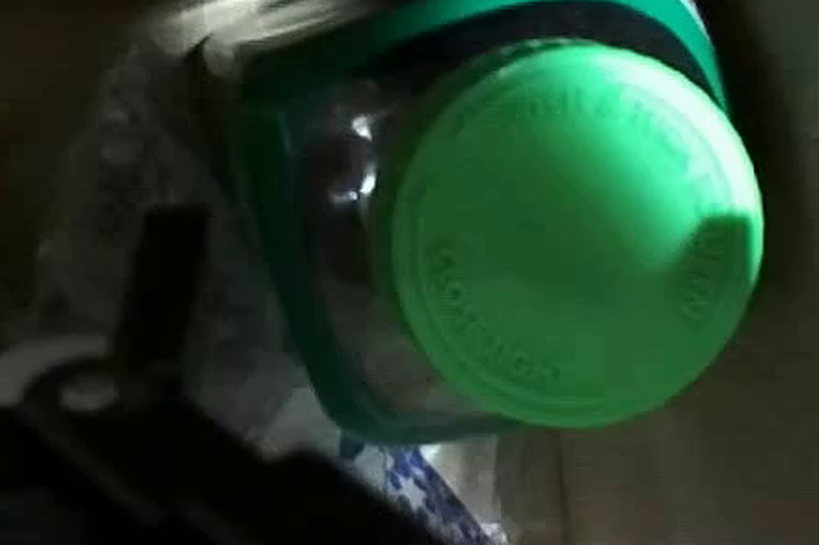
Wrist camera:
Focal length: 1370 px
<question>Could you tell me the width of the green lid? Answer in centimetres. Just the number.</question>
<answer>5.7</answer>
